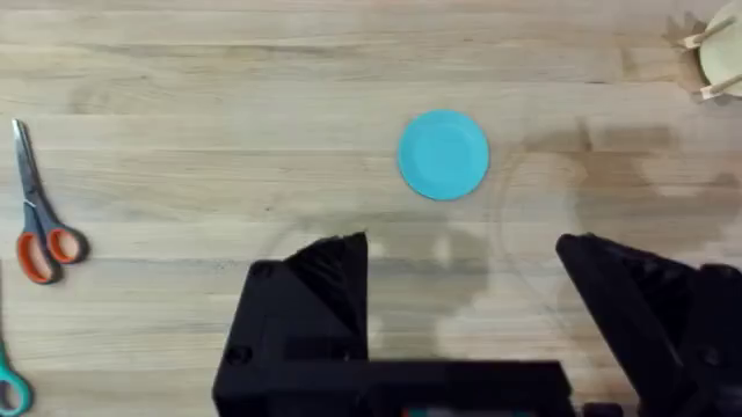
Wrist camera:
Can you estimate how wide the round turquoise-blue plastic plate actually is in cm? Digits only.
11.5
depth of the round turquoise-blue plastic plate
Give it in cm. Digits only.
53.9
